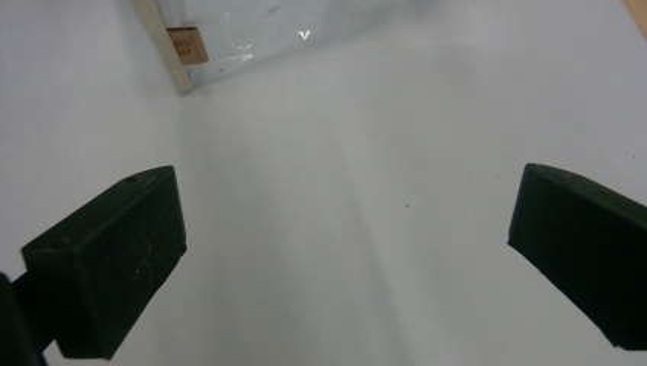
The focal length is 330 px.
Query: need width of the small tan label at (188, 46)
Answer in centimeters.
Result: In reality, the small tan label at (188, 46) is 1.8 centimeters wide.
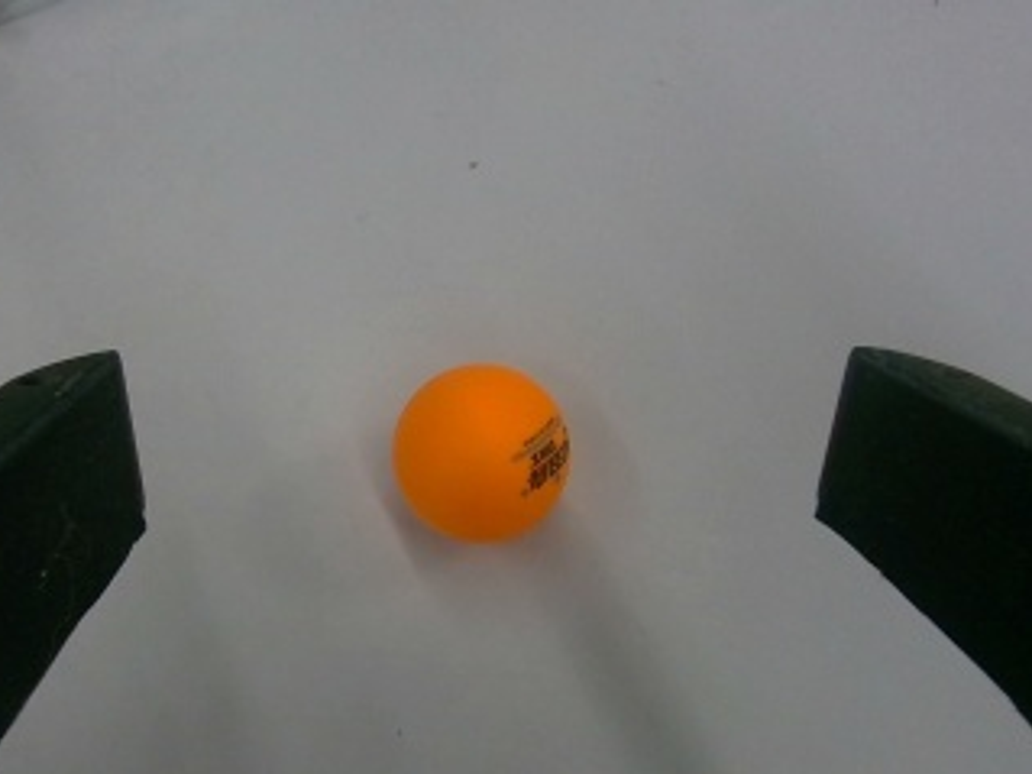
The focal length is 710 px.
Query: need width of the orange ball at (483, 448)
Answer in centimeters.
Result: In reality, the orange ball at (483, 448) is 3.8 centimeters wide.
